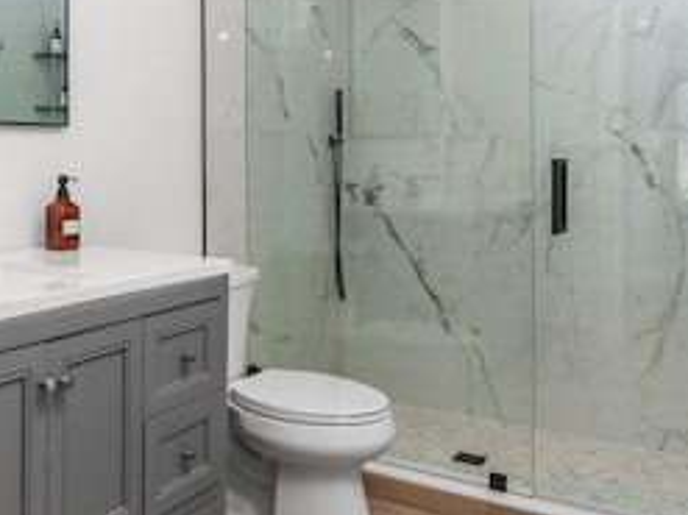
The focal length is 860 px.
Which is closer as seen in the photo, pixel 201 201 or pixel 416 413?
pixel 201 201

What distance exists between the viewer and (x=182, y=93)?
2744 mm

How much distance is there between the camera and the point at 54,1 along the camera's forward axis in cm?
216

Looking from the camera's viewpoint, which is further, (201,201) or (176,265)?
(201,201)

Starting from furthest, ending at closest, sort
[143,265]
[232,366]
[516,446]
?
[516,446]
[232,366]
[143,265]

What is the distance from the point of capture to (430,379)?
341cm

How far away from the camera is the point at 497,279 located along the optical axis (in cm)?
326

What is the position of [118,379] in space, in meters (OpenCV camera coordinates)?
(-0.46, 0.24, 1.72)

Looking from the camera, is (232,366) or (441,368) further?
(441,368)

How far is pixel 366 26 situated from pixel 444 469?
62.8 inches

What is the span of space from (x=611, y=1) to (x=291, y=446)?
1.85m

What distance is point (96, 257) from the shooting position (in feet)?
6.91

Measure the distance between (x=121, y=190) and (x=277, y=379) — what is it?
754mm

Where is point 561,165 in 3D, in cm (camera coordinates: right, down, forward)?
(72, -33, 312)

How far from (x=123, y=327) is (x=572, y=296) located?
1.97 m

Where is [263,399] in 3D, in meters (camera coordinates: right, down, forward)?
(-0.24, 0.40, 2.51)

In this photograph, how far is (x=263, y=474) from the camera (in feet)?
8.81

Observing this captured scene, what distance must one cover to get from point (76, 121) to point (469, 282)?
5.29 feet

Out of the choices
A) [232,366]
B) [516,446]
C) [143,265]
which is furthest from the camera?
[516,446]

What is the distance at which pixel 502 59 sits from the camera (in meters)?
3.07

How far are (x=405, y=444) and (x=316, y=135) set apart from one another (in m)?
1.16

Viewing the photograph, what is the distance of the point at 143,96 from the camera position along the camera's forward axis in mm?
2562

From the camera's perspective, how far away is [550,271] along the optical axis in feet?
10.7
